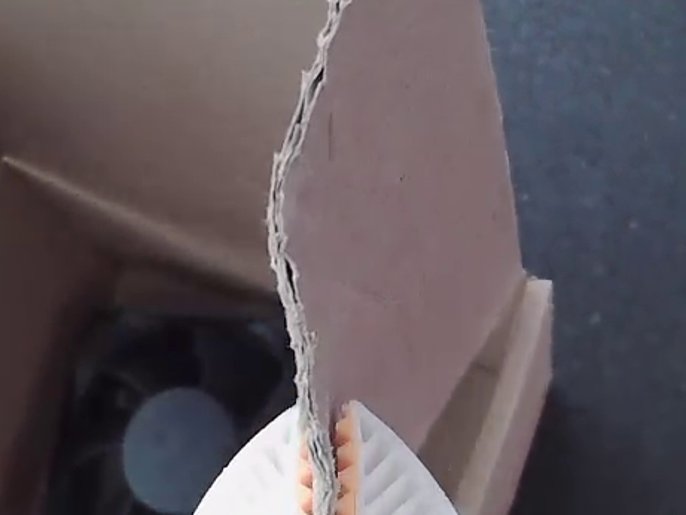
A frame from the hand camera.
Q1. What's the distance to the point at (601, 390) from the camera position? Report lengths in meters. Answer in a sentence.
A1. The camera is 0.254 meters from the point at (601, 390).

Q2. What's the range from the camera to the cooling fan @ (167, 444)? Report lengths in meters. Tell me briefly.
A2. Looks like 0.243 meters.

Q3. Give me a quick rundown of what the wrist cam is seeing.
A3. Looking down at an open cardboard box on a dark blue-grey surface, with a brown flap standing up toward the camera. Two white fingers with orange ribbed inner pads are at the bottom of the frame, around the flap's rough edge. Inside the box at lower left is a dark object with a round grey centre that looks like a fan.

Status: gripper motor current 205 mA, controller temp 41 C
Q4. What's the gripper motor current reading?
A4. 205 mA

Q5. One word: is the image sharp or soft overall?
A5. Soft

Q6. quick check: the point at (78, 436) or the point at (549, 317) closer to cam? Tell me briefly.
A6. The point at (549, 317), I think.

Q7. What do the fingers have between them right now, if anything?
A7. The edge of a cardboard flap

